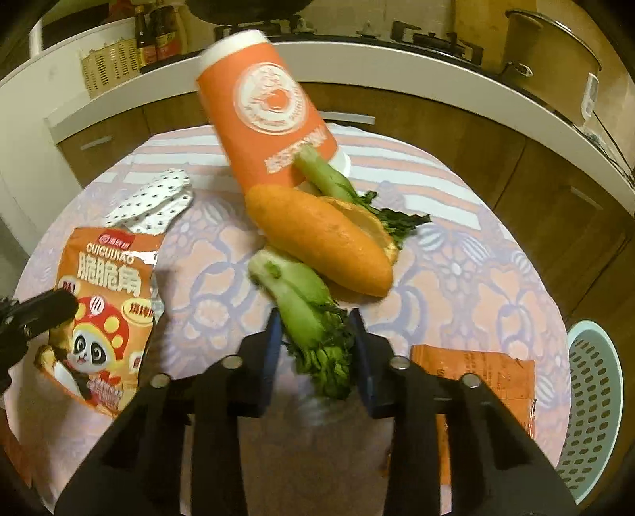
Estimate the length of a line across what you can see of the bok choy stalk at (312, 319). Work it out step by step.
True size ~ 2.7 cm
Endpoints: (286, 332), (338, 307)
Apparent size = sqrt((338 - 286)**2 + (332 - 307)**2) = 58 px
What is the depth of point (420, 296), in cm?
13.2
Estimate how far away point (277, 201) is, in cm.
11.5
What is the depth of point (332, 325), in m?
0.106
